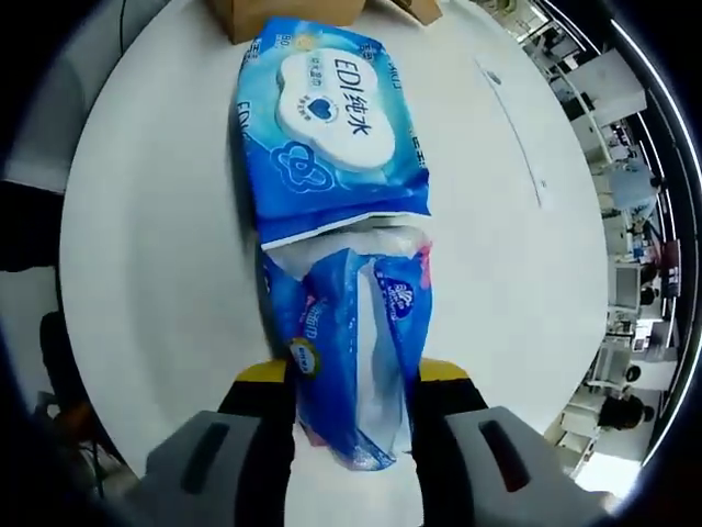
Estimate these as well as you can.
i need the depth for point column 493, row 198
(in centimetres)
20.2 cm
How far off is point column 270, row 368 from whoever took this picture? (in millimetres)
90 mm
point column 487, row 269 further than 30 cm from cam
no
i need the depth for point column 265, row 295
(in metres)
0.136 m
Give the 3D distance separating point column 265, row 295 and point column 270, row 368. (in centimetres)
5.6 cm
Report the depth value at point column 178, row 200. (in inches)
4.8 in
